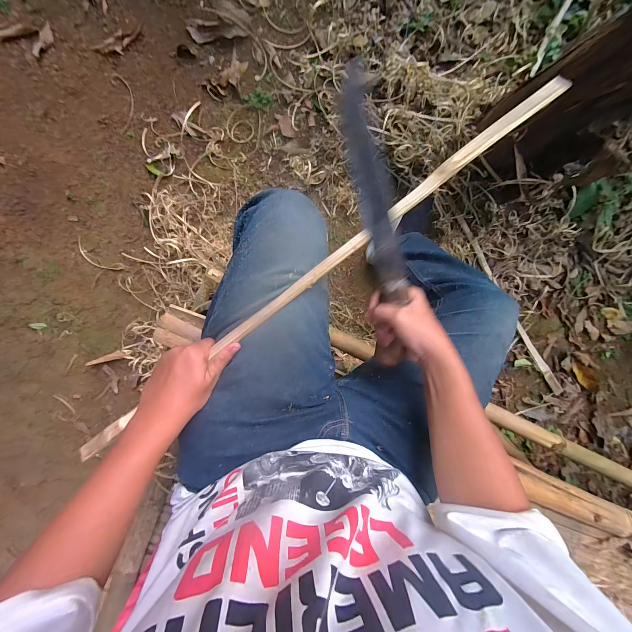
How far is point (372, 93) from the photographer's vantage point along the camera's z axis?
0.760 m

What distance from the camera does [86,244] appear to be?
35.66 inches

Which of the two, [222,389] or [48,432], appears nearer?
[222,389]

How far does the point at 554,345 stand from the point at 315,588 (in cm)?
127.4

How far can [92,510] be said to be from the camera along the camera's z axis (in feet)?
0.869

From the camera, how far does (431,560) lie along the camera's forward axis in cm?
22.4

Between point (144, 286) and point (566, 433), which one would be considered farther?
point (566, 433)

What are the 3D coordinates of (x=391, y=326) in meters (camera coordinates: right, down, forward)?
(0.096, 0.013, 0.356)

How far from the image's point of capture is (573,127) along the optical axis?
53.7 centimetres

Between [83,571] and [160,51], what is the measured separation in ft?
3.816

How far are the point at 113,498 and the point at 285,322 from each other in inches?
9.76

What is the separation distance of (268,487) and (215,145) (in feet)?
3.066

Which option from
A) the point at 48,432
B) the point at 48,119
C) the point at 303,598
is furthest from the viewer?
the point at 48,432

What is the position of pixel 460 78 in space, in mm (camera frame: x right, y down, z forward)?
(383, -632, 748)

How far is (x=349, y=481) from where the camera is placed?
305mm

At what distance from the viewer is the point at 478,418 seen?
32.5 cm

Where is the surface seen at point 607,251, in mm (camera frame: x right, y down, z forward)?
(1082, -241, 1045)

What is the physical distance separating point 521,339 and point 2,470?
1.996m

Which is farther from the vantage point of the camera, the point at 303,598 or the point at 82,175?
the point at 82,175

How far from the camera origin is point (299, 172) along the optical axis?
855 millimetres

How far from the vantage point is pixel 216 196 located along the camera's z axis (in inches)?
34.46

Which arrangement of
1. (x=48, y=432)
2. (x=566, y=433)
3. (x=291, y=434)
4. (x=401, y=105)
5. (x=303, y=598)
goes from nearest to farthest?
(x=303, y=598) < (x=291, y=434) < (x=401, y=105) < (x=48, y=432) < (x=566, y=433)

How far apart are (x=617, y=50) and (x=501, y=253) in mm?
568
